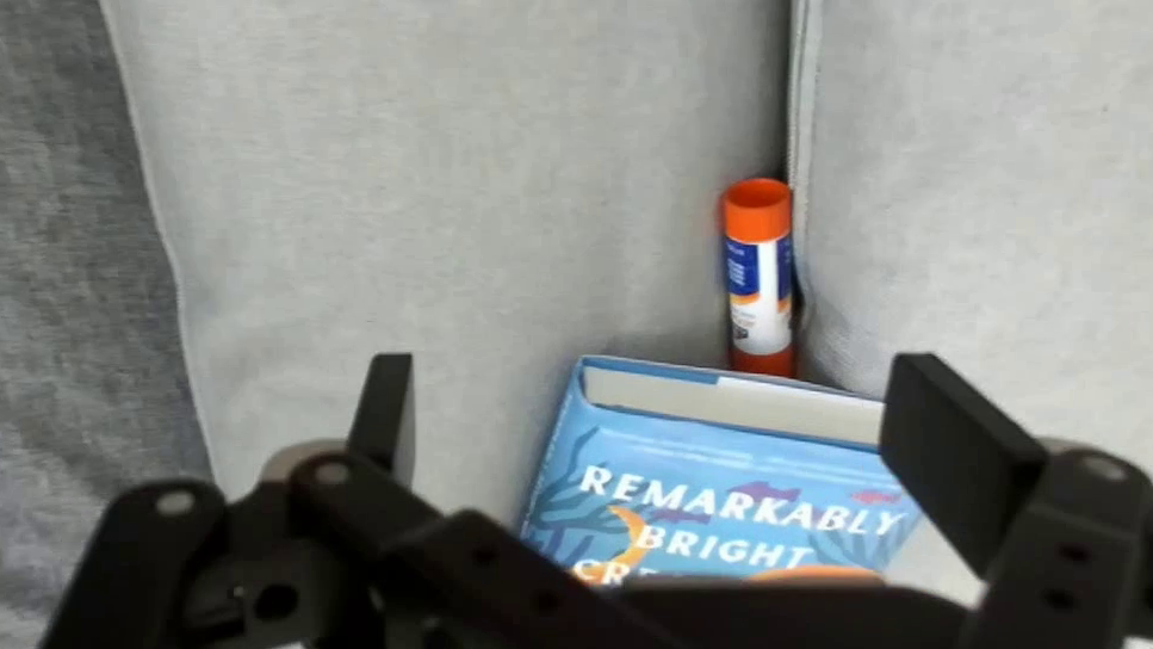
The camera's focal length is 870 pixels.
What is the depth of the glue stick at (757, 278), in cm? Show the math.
True size ~ 2.8 cm
Edges: (727, 279), (792, 277)
Apparent size = sqrt((792 - 727)**2 + (279 - 277)**2) = 65 px
Distance = focal length * true size / apparent size = 870 * 2.8 / 65 = 37.5 cm
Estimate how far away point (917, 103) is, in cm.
29.2
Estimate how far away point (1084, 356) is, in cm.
32.8
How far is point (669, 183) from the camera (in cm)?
35.7
